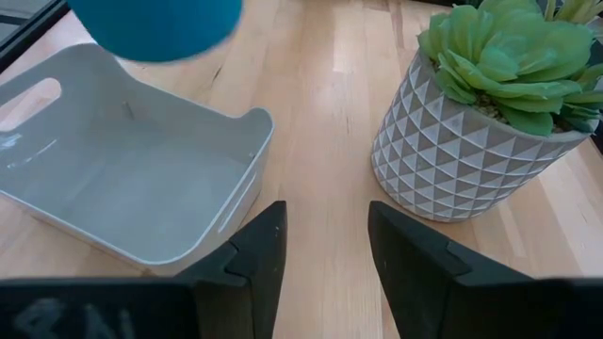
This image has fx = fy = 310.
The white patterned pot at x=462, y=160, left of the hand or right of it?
right

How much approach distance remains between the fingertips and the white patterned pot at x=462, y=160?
11 cm

